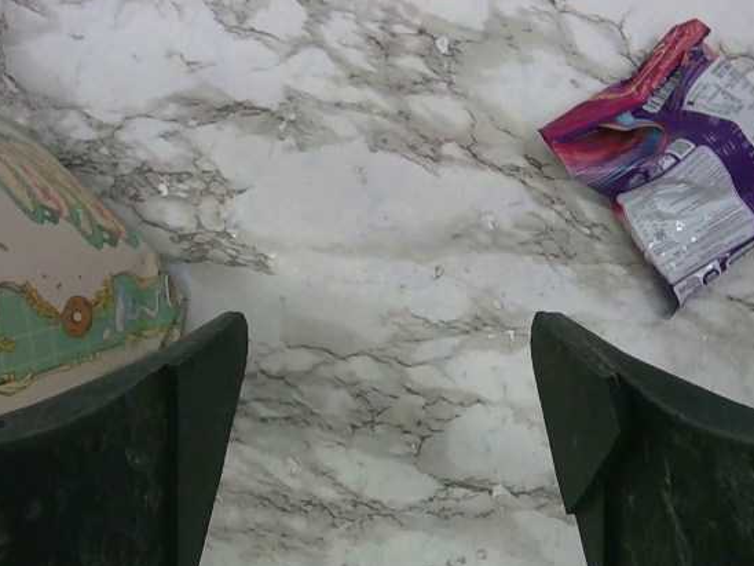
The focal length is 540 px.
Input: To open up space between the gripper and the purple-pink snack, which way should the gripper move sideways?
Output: Left.
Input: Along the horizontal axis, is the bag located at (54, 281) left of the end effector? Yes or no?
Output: Yes.
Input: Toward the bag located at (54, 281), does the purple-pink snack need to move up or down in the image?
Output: Down.
